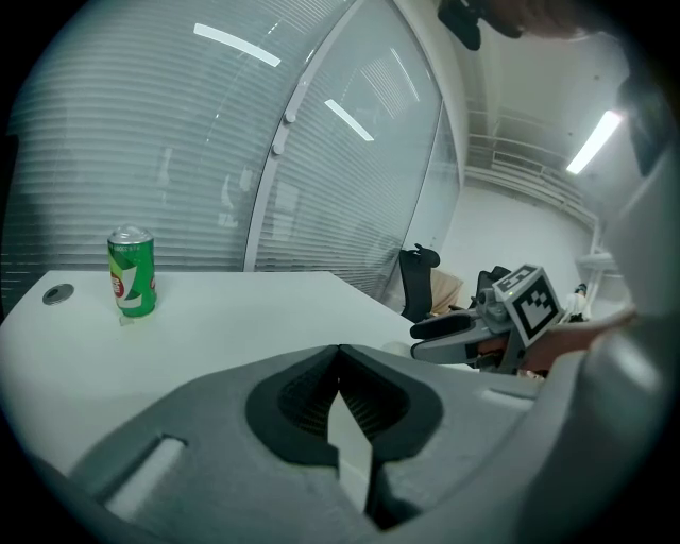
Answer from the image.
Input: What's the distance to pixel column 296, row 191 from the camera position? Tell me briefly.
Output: About 45.8 centimetres from the camera.
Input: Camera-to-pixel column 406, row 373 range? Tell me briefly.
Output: The depth is 6.0 centimetres.
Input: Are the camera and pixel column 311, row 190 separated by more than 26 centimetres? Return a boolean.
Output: True
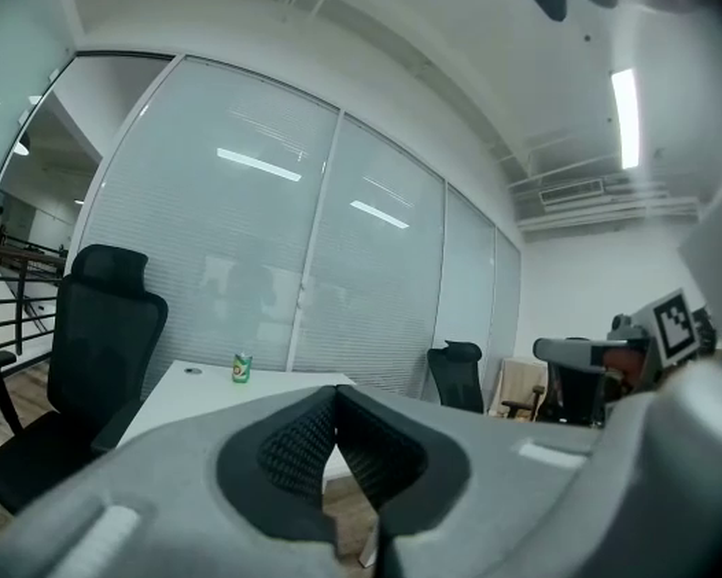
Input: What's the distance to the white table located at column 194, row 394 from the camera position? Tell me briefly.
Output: About 46.6 centimetres from the camera.
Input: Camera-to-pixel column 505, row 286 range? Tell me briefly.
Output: The depth is 257.8 centimetres.
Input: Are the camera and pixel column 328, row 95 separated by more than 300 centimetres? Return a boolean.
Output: False
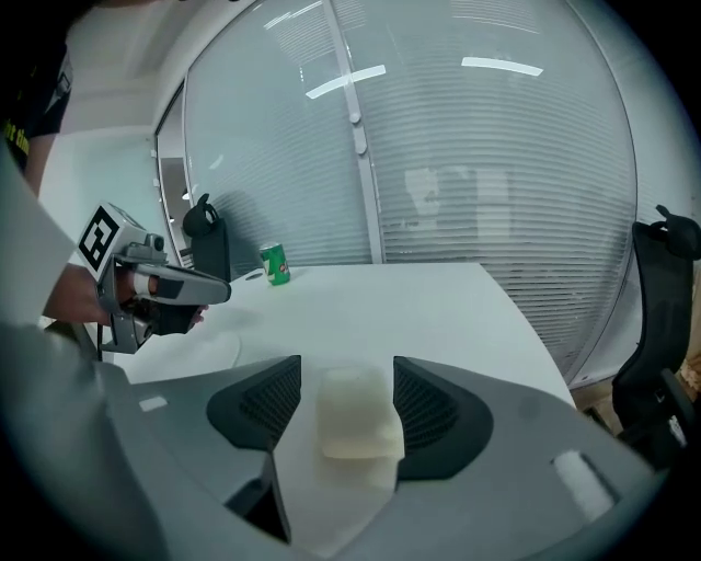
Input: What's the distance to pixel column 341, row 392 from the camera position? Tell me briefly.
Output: About 14.3 centimetres from the camera.
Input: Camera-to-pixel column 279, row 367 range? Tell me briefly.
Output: The depth is 7.4 centimetres.
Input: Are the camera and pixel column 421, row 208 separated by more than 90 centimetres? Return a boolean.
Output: False
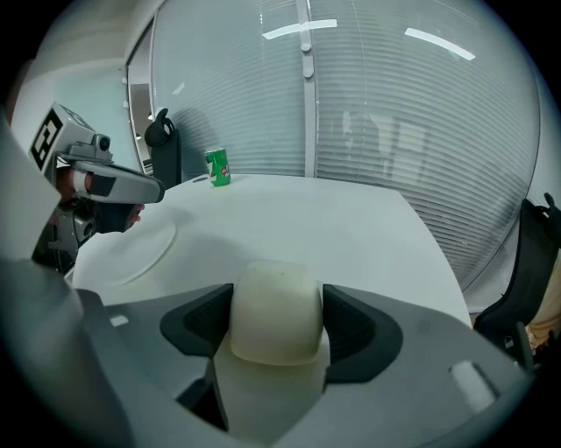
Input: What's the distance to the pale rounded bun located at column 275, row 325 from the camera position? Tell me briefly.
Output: About 6.0 centimetres from the camera.
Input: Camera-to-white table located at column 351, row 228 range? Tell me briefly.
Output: The depth is 18.2 centimetres.
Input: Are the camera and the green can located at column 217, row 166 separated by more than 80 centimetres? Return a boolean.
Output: False
